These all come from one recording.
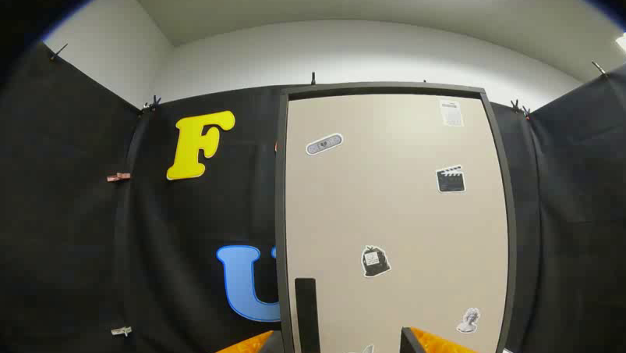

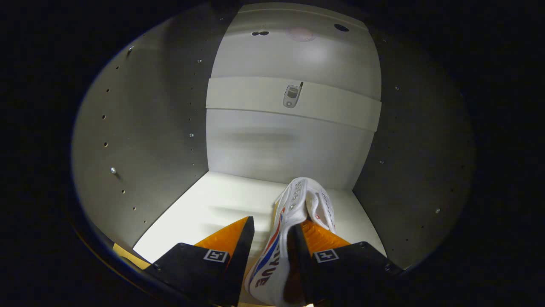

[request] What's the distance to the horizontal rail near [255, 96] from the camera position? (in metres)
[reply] 0.221
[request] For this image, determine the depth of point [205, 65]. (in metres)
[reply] 0.175
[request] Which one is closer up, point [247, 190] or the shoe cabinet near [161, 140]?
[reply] shoe cabinet near [161, 140]
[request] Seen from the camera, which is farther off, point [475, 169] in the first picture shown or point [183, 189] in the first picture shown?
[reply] point [183, 189] in the first picture shown
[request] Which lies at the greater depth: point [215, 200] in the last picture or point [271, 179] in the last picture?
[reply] point [271, 179] in the last picture
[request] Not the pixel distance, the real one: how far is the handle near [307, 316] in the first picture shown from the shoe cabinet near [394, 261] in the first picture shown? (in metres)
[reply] 0.162
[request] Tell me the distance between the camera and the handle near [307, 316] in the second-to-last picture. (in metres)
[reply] 0.324
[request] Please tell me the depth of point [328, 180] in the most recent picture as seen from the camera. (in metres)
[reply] 0.280
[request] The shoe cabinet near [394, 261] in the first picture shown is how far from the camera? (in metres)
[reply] 0.319
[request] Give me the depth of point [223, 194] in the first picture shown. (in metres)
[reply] 0.835
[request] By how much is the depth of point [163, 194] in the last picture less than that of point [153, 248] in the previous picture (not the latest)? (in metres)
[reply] 0.607
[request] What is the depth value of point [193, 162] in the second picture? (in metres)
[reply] 0.236
